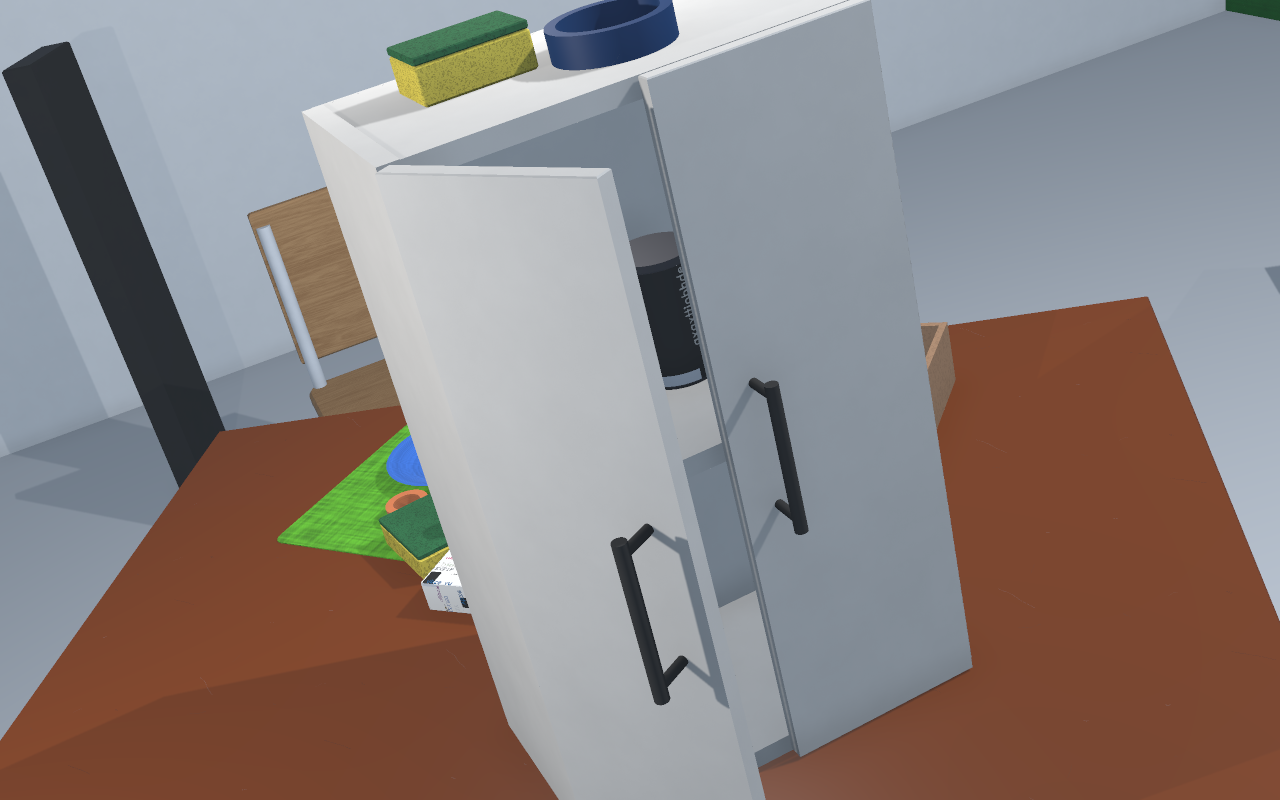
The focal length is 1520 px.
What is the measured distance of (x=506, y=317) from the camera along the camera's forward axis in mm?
939

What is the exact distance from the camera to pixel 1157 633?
1295 millimetres

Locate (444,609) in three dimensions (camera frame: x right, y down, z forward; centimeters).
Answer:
(-20.2, 21.6, 156.5)

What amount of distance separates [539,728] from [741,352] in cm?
36.2

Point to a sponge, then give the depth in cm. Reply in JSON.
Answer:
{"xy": [462, 58], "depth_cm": 104.6}

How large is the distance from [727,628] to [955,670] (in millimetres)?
220

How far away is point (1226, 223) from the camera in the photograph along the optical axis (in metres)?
3.916

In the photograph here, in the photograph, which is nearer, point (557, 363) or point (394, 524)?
point (557, 363)

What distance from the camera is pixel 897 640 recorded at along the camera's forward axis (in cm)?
125.7

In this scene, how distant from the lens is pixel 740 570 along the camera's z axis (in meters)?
1.435

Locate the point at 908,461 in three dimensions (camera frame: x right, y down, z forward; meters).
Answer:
(0.212, 0.048, 1.196)

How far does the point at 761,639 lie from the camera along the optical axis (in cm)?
138.3

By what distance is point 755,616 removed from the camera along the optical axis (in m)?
1.415

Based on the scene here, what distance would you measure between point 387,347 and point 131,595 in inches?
29.00

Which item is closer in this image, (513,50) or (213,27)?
(513,50)

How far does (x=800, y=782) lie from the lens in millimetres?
1233

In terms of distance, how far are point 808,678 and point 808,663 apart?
0.014 meters

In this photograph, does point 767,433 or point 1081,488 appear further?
point 1081,488
